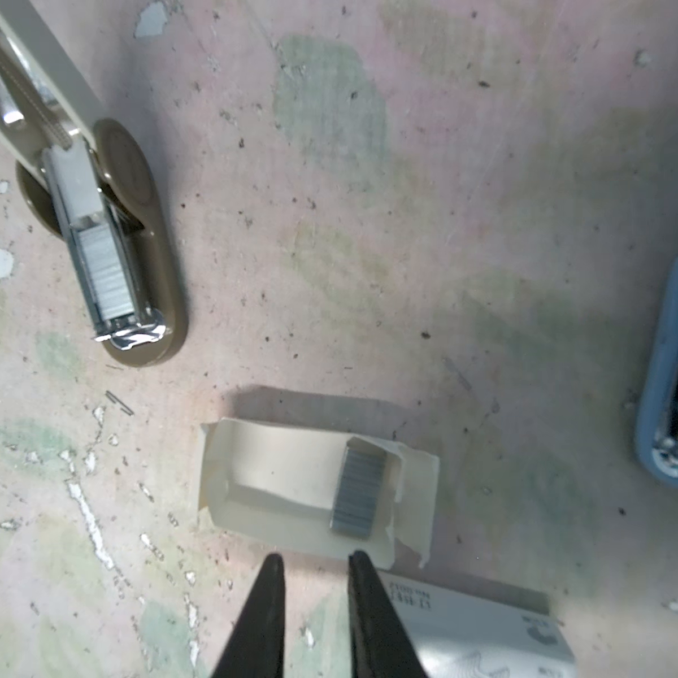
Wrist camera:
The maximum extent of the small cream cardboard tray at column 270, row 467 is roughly 7 centimetres.
